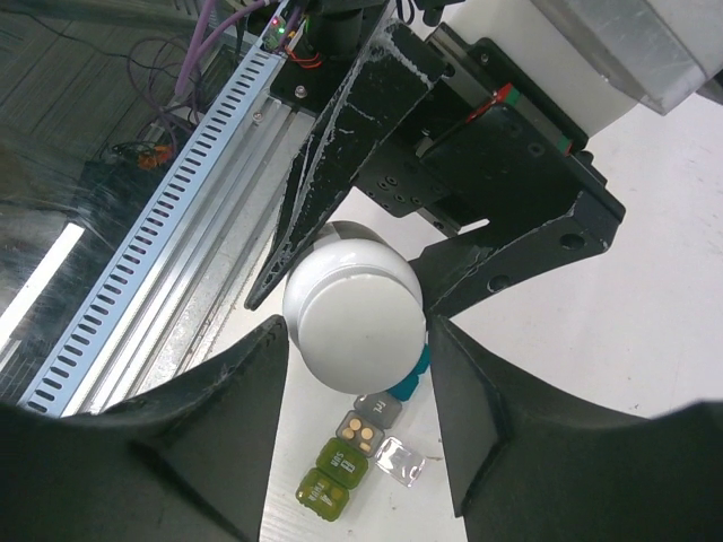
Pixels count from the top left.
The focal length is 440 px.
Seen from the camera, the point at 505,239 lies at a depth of 0.160 m.
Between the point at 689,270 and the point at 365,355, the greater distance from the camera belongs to the point at 689,270.
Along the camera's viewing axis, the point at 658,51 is 0.087 m out.
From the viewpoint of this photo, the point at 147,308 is 0.417 m away.
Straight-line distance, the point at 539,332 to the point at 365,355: 0.366 m.
